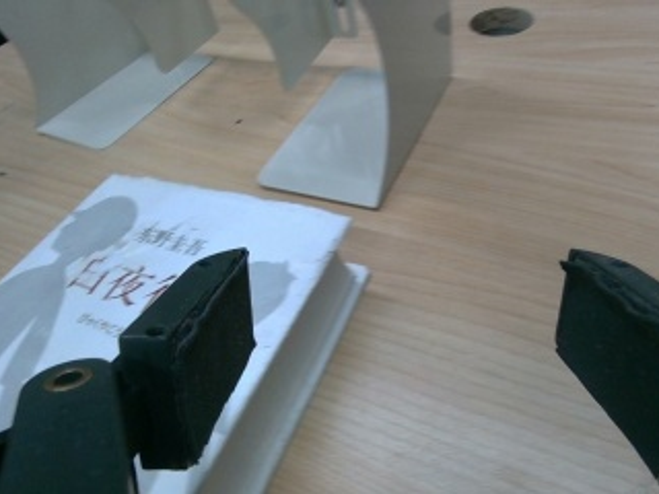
What's the range from the camera to the book at pixel (124, 309)? (in cm) Answer: around 17.8 cm
What's the range from the camera to the spot at (515, 202)? (in cm) Answer: around 22.1 cm
What's the range from the camera to the spot at (29, 361)? (in cm) Answer: around 17.3 cm
What's the range from the camera to the spot at (112, 237)? (in cm) Answer: around 20.8 cm
What's the range from the camera to the spot at (433, 50)? (in cm) Answer: around 26.5 cm
